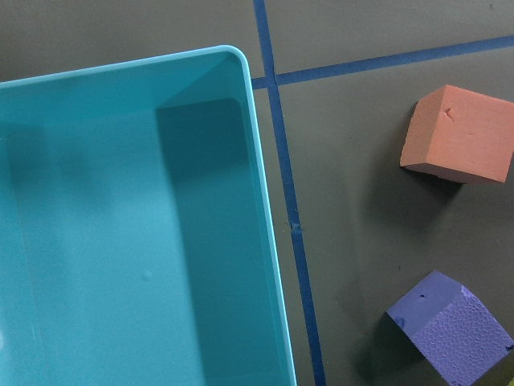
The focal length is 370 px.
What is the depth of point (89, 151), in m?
0.34
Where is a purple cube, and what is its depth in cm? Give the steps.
Location: (450, 325)
Opposite edges: (422, 354), (481, 302)
Span in pixels = sqrt((481 - 422)**2 + (354 - 302)**2) = 79 px
Real span ~ 6.1 cm
Distance from the camera = focal length * real span / span in pixels = 370 * 6.1 / 79 = 28.6 cm
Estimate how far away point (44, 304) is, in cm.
35.1
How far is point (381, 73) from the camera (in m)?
0.34
